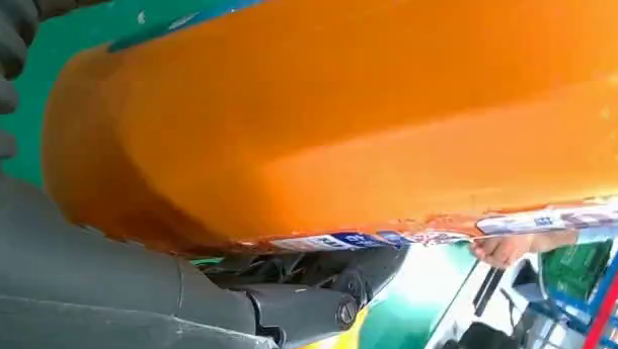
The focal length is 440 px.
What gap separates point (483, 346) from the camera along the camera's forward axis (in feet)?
2.708

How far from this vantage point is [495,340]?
2.737 ft

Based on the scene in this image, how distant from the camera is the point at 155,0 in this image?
0.259 meters

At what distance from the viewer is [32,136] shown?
235mm
